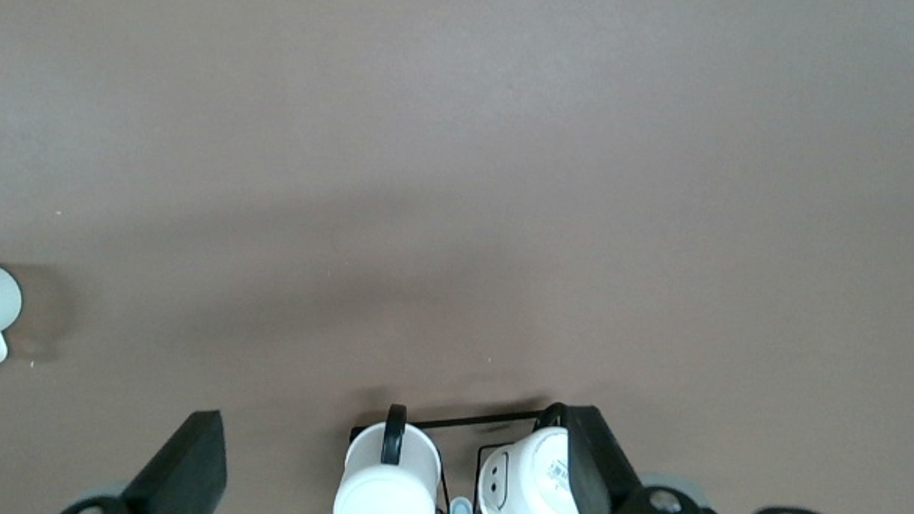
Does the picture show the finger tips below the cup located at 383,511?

No.

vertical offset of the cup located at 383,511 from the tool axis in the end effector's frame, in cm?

23 centimetres down.

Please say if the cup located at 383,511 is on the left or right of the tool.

Left.

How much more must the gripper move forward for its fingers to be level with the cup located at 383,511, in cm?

30 centimetres.

